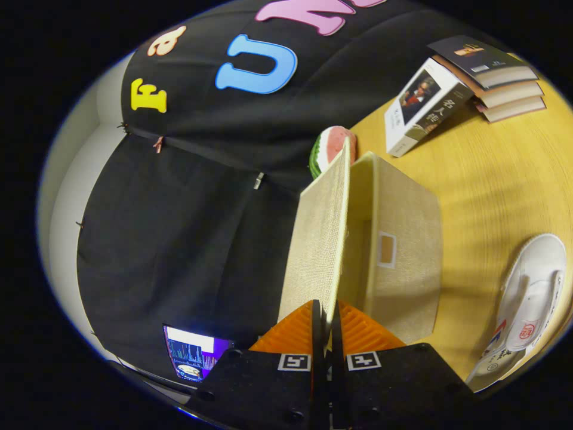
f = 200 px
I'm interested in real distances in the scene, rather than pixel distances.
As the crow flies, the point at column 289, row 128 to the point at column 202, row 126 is 50 cm.
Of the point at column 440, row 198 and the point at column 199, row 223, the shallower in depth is the point at column 440, row 198.
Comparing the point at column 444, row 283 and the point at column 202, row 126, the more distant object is the point at column 202, row 126.
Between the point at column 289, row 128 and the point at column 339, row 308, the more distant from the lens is the point at column 289, row 128.
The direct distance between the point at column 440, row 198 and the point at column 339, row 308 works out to 29 cm.
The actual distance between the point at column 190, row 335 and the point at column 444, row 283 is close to 107 cm.
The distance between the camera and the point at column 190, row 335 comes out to 72 cm.
